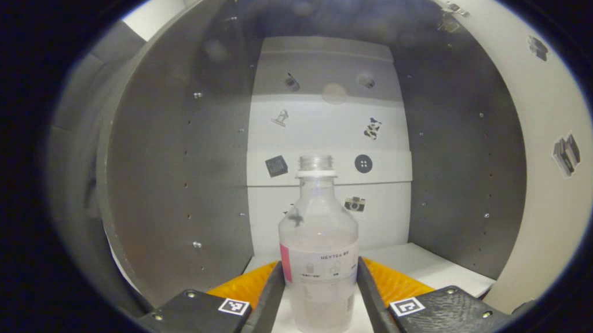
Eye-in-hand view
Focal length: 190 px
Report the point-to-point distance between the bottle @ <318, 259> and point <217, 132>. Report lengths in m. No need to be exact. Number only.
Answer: 0.21
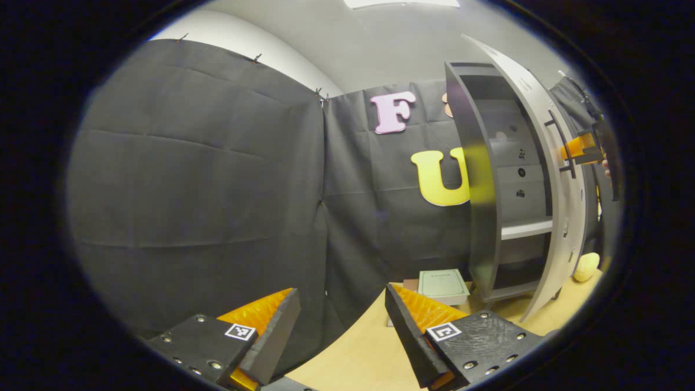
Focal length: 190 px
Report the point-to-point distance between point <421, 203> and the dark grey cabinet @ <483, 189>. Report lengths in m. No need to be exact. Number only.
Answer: 0.44
